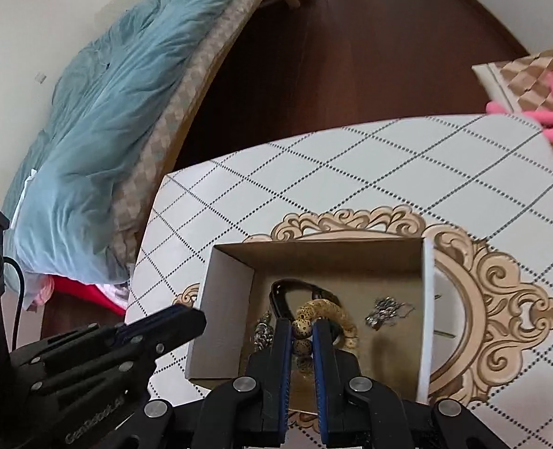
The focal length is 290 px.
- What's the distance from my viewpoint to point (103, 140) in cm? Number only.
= 49.0
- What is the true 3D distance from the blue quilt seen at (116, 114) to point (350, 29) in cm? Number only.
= 130.9
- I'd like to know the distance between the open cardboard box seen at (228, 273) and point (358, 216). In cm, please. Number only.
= 13.7
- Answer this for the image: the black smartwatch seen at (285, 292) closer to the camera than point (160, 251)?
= Yes.
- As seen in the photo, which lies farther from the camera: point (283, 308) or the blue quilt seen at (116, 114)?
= blue quilt seen at (116, 114)
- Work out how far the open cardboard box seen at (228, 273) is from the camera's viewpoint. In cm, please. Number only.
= 26.5
